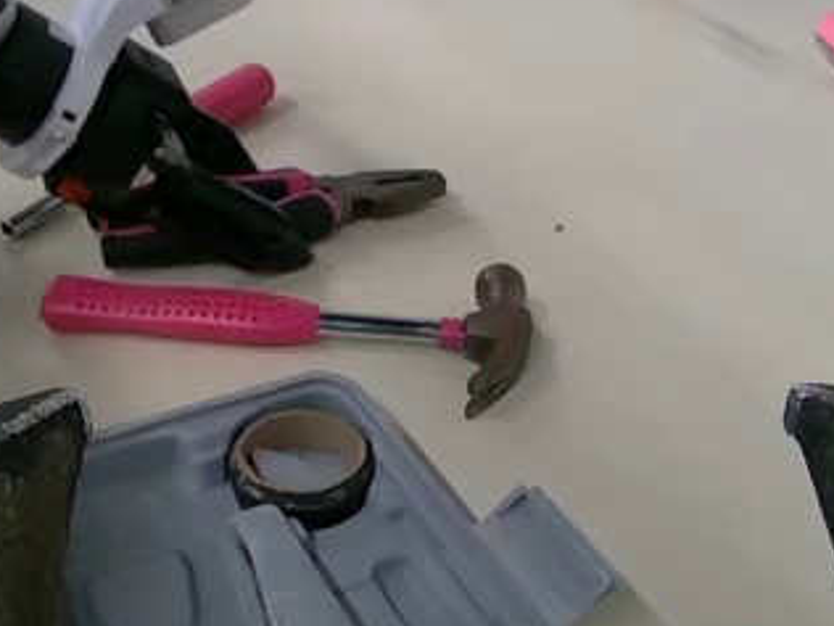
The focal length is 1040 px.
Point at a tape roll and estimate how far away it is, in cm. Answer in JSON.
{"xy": [302, 463], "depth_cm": 31.6}
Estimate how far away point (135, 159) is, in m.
0.402
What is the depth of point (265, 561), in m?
0.284
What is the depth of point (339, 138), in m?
0.523
